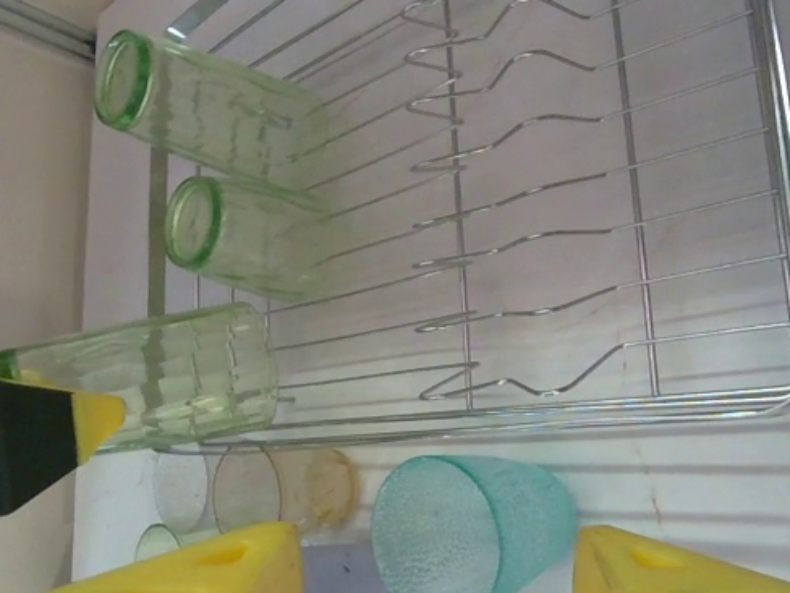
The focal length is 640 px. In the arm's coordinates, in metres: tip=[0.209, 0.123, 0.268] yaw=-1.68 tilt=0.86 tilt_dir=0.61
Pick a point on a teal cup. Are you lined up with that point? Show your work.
Teal cup: pixel (467, 529)
Going straight down, the gripper lands at: (771, 462)
Offset right in the image: about -0.108 m
Offset up in the image: about -0.028 m
Image right, in the arm's axes = (cos(yaw), sin(yaw)) = (cos(-1.68), sin(-1.68)) = (-0.109, -0.994)
Image up, in the arm's axes = (-sin(yaw), cos(yaw)) = (0.994, -0.109)
Move = offset right * image right + offset up * image up = -0.108 * (-0.109, -0.994) + (-0.028) * (0.994, -0.109) = (-0.016, 0.110) m
Goal = tip + move = (0.209, 0.123) + (-0.016, 0.110) = (0.193, 0.233) m
Distance to move = sqrt((-0.016)^2 + 0.110^2) = 0.111 m
Lined up (within 0.02 m)? 0.111 >= 0.02, so no
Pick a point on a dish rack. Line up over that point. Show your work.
Dish rack: pixel (559, 182)
Going straight down, the gripper lands at: (771, 462)
Offset right in the image: about -0.102 m
Offset up in the image: about 0.159 m
Image right, in the arm's axes = (cos(yaw), sin(yaw)) = (cos(-1.68), sin(-1.68)) = (-0.109, -0.994)
Image up, in the arm's axes = (-sin(yaw), cos(yaw)) = (0.994, -0.109)
Move = offset right * image right + offset up * image up = -0.102 * (-0.109, -0.994) + 0.159 * (0.994, -0.109) = (0.169, 0.084) m
Goal = tip + move = (0.209, 0.123) + (0.169, 0.084) = (0.378, 0.207) m
Distance to move = sqrt(0.169^2 + 0.084^2) = 0.189 m
Already lined up (within 0.02 m)? 0.189 >= 0.02, so no
